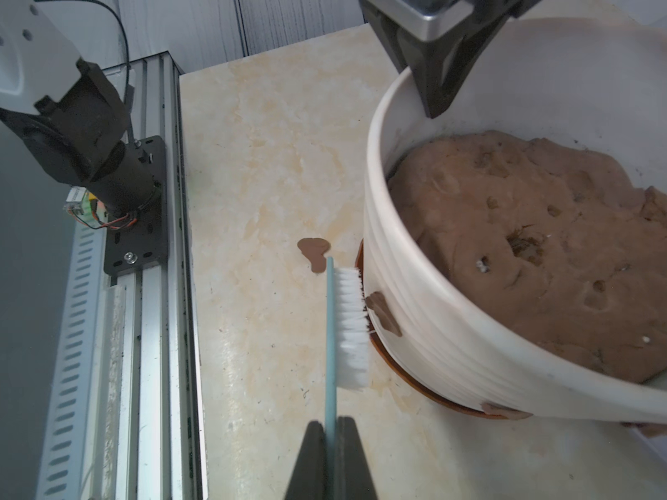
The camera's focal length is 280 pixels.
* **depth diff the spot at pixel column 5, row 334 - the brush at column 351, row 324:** 179 mm.
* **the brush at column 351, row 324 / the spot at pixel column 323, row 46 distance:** 516 mm.
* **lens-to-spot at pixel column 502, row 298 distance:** 148 mm.
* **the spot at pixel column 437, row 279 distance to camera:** 99 mm.
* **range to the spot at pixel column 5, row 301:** 310 mm.
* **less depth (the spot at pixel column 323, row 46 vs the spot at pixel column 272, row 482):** The spot at pixel column 272, row 482.
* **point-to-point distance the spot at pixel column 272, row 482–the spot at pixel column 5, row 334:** 332 mm.
